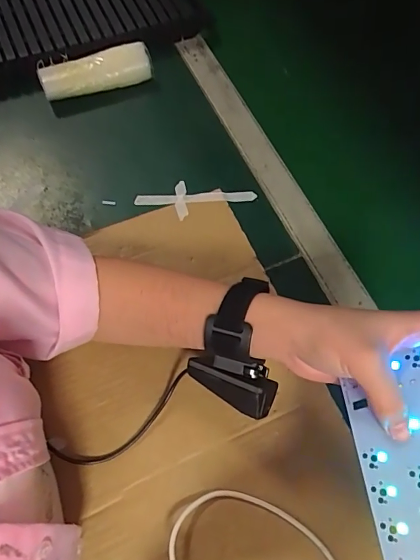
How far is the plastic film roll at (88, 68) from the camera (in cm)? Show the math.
Endpoints: (41, 86), (151, 59)
Actual span ≈ 13.7 cm
Span in the image = √((151 − 41)² + (86 − 59)²) = 113 px
Focal length ≈ 430 px
Distance from the camera = focal length × actual span / span in the image = 430 × 13.7 / 113 = 52.1 cm
